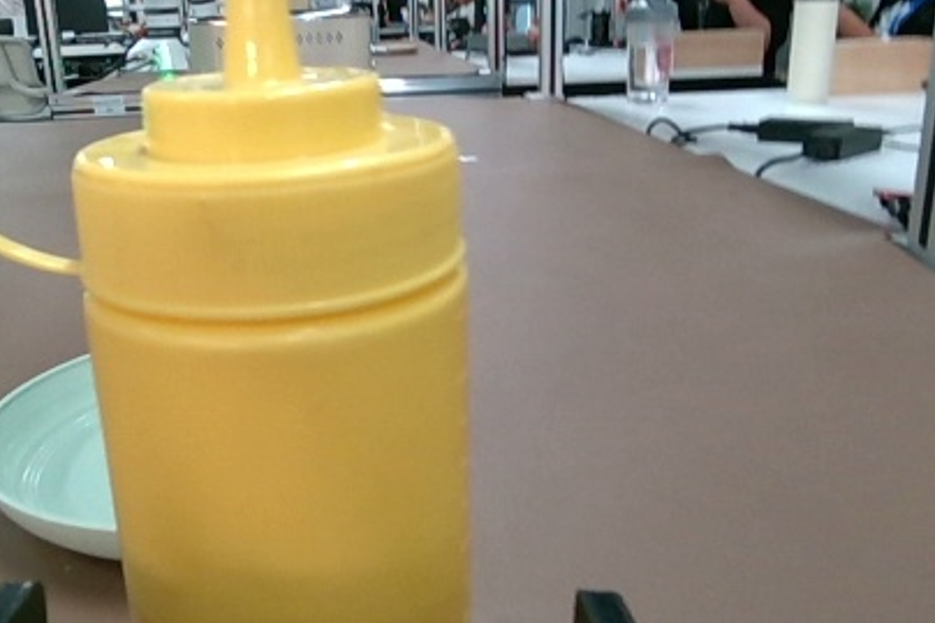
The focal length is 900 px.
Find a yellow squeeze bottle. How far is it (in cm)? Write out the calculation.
Position in the image: (276, 489)
Edges: (94, 373), (466, 349)
Apparent size = sqrt((466 - 94)^2 + (373 - 349)^2) = 373 px
True size: about 5.7 cm
Distance from the camera = focal length * true size / apparent size = 900 * 5.7 / 373 = 13.8 cm
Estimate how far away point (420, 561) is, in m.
0.142
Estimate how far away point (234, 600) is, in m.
0.135
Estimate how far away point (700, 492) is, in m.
0.345
